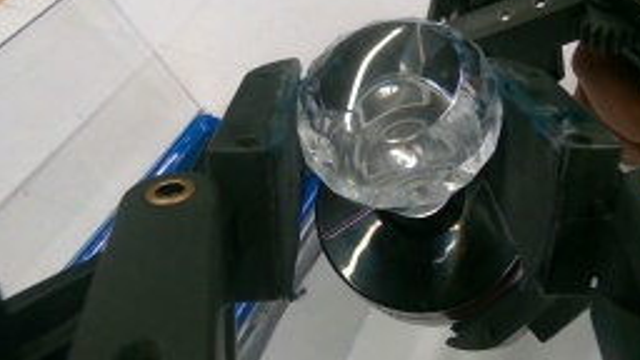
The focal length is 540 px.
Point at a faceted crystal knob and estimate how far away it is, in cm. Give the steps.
Pixel: (398, 103)
Edge pixels: (328, 185), (469, 44)
Span in the image = sqrt((469 - 328)**2 + (185 - 44)**2) = 199 px
True span ~ 3.4 cm
Distance = focal length * true span / span in the image = 540 * 3.4 / 199 = 9.2 cm
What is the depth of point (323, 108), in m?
0.09
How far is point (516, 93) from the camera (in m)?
0.10
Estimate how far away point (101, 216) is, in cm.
26.8
